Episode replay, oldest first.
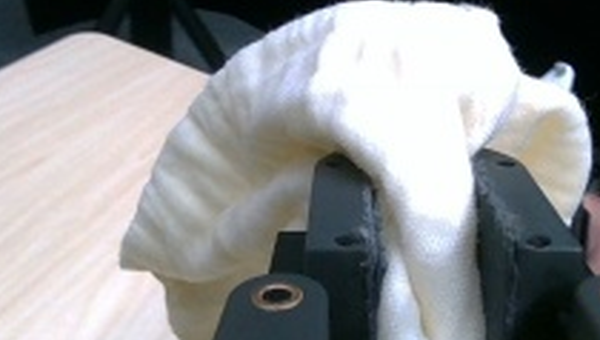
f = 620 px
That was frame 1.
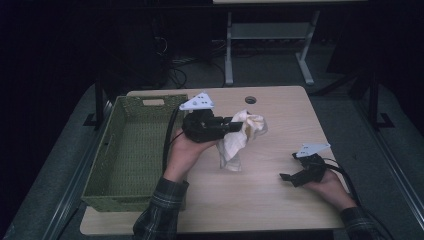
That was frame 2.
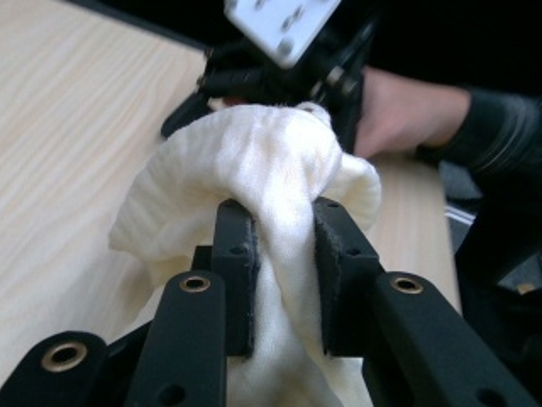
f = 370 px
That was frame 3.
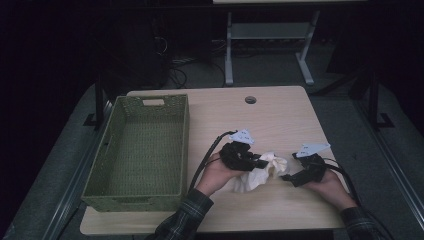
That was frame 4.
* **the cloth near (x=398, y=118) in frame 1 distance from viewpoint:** 9.8 centimetres
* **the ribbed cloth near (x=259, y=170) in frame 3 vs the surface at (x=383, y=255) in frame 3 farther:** the surface at (x=383, y=255) in frame 3
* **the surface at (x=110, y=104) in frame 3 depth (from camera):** 28.0 centimetres
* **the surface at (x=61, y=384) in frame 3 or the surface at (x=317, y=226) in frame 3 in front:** the surface at (x=61, y=384) in frame 3
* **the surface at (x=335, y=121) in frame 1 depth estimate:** 10.2 centimetres
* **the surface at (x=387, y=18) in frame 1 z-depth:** 11.5 centimetres
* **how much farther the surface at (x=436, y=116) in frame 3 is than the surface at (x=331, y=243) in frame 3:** 19.1 centimetres
